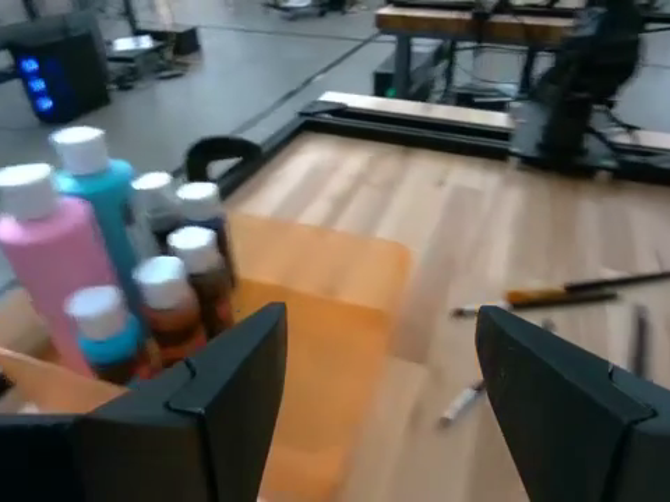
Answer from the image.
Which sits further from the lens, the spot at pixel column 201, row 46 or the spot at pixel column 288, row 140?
The spot at pixel column 201, row 46.
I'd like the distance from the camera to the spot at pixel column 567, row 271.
16.6 in.
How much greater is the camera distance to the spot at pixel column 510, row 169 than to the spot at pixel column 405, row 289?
7.1 in.
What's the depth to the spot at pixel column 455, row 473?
10.7 in.
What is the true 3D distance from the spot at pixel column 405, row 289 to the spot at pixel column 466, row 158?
11.4 in.
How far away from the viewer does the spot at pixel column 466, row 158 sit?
24.2 in.
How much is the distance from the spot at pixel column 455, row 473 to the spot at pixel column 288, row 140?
20.0 in.
